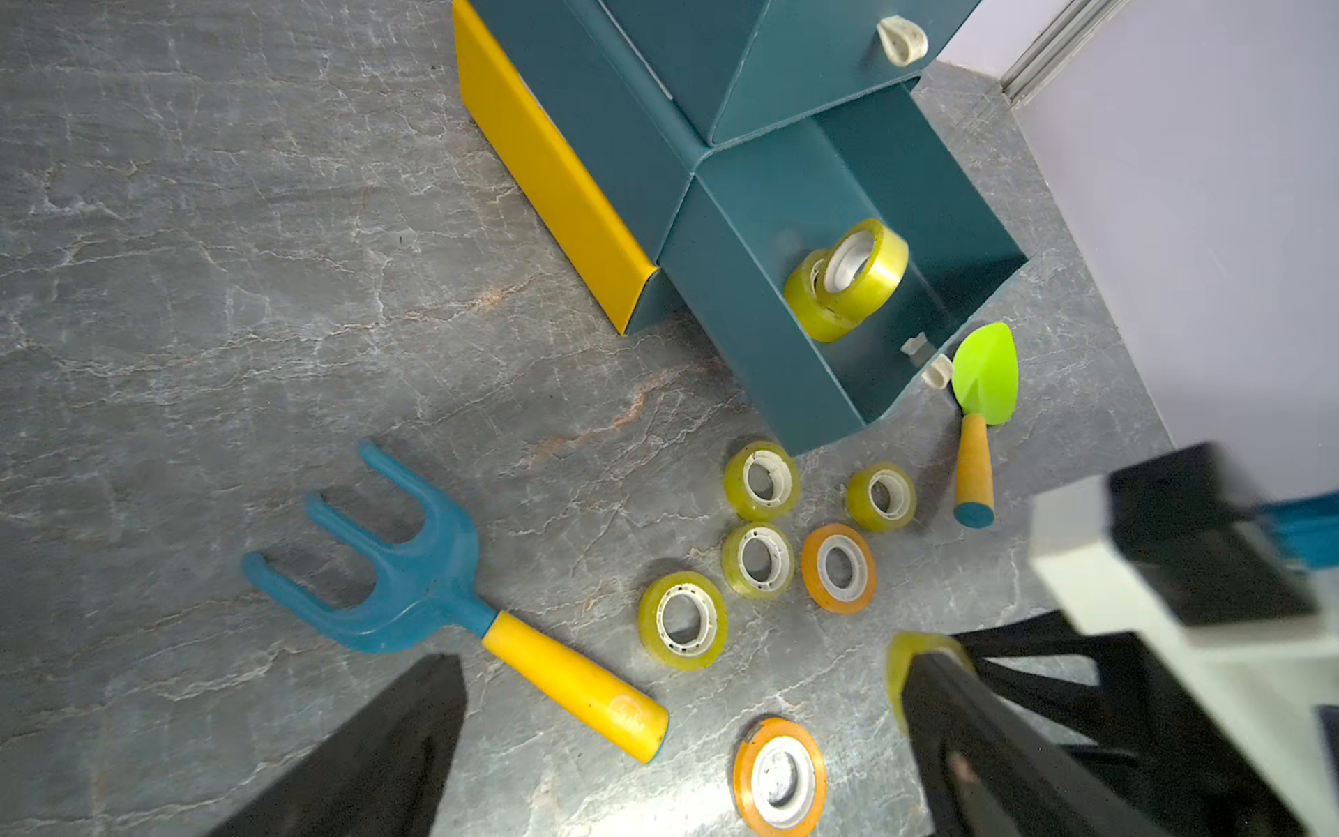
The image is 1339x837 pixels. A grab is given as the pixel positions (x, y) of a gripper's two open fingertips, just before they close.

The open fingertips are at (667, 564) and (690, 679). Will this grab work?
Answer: Yes

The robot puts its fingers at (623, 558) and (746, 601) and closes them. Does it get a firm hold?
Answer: No

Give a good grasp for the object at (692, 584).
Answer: [[675, 691], [681, 555]]

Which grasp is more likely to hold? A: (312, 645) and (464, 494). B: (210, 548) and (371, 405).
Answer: A

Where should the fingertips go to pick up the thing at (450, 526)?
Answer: [[455, 658], [506, 583]]

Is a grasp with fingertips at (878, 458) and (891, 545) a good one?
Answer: Yes

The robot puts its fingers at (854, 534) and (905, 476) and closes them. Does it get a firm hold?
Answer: Yes

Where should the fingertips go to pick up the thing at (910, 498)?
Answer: [[844, 469], [907, 531]]

